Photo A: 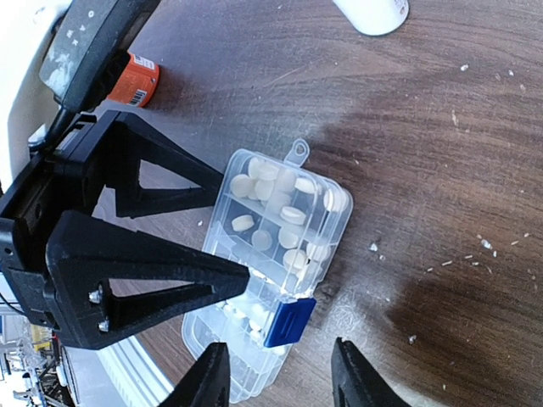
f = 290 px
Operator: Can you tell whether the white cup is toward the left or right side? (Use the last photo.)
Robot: right
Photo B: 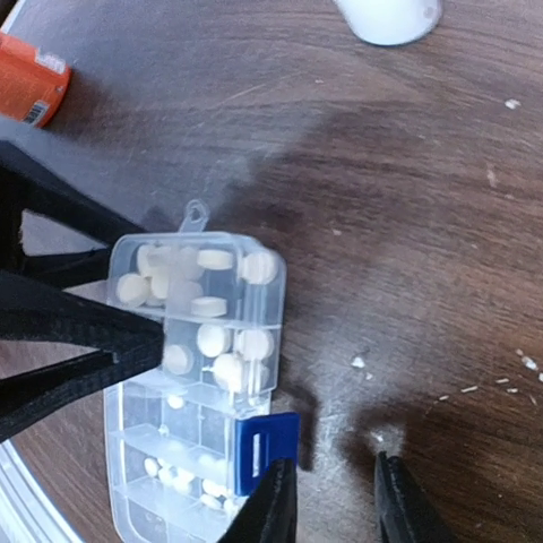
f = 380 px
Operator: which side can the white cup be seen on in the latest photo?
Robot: right
